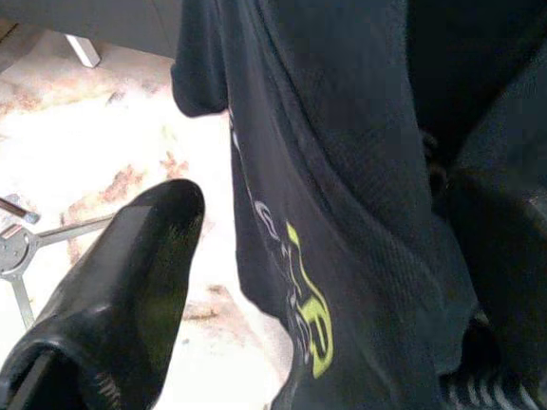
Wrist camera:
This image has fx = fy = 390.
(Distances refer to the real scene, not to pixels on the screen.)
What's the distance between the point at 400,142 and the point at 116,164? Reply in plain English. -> The distance of the point at 400,142 from the point at 116,164 is about 1005 mm.
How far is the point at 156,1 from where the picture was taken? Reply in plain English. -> The depth of the point at 156,1 is 704 mm.
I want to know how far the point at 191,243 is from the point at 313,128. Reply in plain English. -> The segment joining the point at 191,243 and the point at 313,128 has a length of 38 mm.
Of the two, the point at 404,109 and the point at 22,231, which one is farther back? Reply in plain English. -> Between the point at 404,109 and the point at 22,231, the object deeper in the scene is the point at 22,231.
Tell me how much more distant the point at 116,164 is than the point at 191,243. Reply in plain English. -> From the viewpoint, the point at 116,164 is farther than the point at 191,243 by approximately 891 mm.
